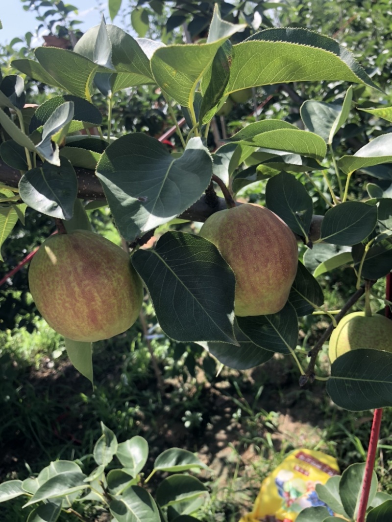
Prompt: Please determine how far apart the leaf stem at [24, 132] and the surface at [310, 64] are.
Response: Approx. 22.3 centimetres

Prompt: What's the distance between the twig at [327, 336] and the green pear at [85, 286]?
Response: Approx. 20.0 centimetres

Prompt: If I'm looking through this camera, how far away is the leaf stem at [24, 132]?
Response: Approx. 50.5 centimetres

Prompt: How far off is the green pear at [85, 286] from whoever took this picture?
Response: Approx. 47.7 centimetres

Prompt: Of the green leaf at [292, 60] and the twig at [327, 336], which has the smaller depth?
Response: The green leaf

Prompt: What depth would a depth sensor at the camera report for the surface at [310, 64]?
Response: Approx. 42.5 centimetres

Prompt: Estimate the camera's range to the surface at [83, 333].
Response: Approx. 49.4 centimetres

